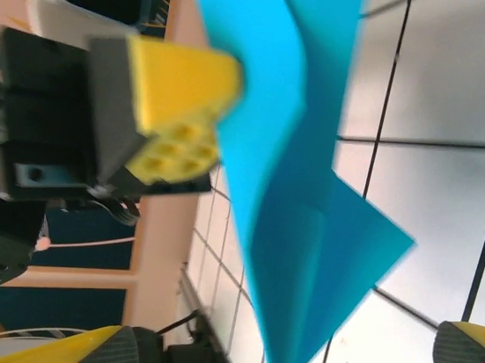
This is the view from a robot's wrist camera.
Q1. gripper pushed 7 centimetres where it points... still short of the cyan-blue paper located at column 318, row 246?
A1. no

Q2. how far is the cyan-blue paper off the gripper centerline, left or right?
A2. right 1.2 centimetres

